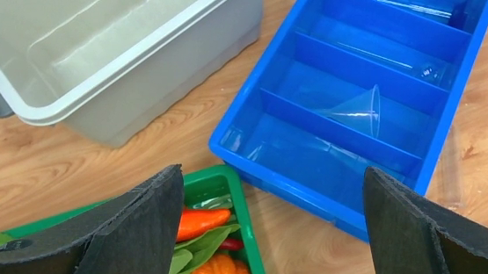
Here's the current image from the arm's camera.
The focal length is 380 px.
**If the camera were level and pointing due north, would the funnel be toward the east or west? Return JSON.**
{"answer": "east"}

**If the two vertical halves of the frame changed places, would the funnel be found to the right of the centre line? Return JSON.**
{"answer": "no"}

